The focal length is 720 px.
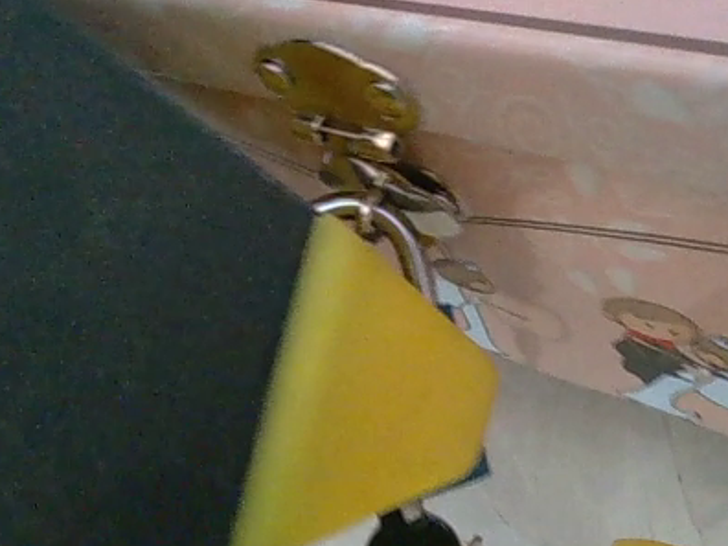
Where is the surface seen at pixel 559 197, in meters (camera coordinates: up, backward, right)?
(0.009, -0.086, 0.024)

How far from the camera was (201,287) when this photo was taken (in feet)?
0.217

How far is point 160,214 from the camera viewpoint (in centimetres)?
6.6

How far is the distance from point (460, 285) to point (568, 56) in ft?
0.188

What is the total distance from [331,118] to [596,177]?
1.31 inches

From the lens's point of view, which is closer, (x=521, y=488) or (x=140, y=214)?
(x=140, y=214)

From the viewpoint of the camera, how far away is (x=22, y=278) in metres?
0.062

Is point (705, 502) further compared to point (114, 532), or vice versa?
point (705, 502)

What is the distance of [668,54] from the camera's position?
0.061 meters

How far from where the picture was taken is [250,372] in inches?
2.64

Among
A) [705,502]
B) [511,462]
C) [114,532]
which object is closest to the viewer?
[114,532]

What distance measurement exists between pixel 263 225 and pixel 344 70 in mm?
24

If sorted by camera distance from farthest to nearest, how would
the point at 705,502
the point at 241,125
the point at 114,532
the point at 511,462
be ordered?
the point at 511,462 > the point at 705,502 > the point at 241,125 > the point at 114,532

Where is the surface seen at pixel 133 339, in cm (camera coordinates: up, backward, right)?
(-0.6, -6.4, -2.0)

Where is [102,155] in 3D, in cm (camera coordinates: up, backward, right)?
(1.0, -6.5, -2.2)

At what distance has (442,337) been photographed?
8.5 centimetres

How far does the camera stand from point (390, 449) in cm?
8.0

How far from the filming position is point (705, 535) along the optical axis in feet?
0.527

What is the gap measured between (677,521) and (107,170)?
6.08 inches

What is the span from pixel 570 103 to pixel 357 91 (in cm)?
2.6

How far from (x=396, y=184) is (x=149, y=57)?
37 mm

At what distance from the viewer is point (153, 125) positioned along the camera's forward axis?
0.218ft

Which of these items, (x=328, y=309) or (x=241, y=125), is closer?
(x=328, y=309)
